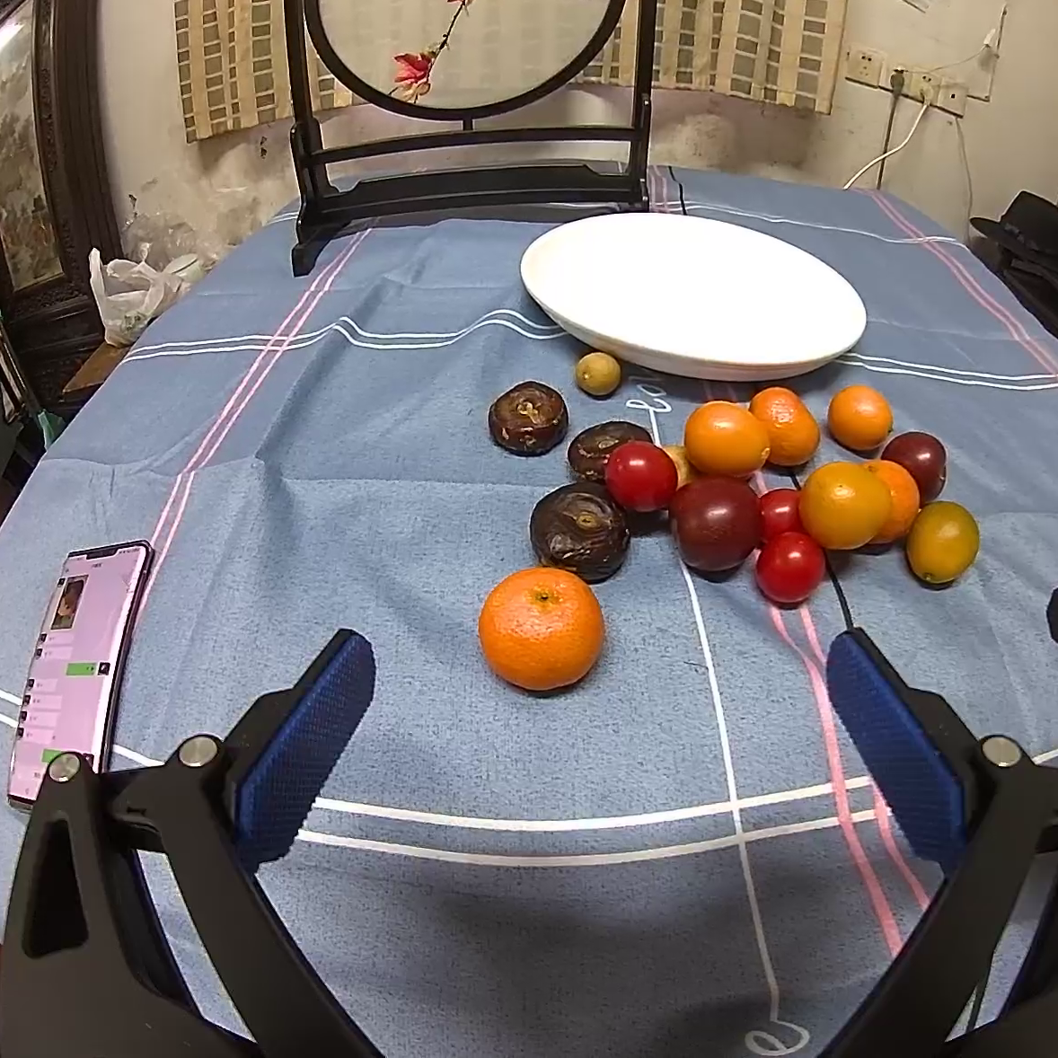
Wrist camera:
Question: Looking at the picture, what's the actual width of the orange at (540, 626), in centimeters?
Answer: Approximately 4.3 centimeters.

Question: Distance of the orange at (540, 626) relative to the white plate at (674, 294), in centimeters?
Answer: Around 31.2 centimeters.

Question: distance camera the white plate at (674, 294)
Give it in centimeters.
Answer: Approximately 41.1 centimeters.

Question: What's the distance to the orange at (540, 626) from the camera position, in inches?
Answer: Close to 7.1 inches.

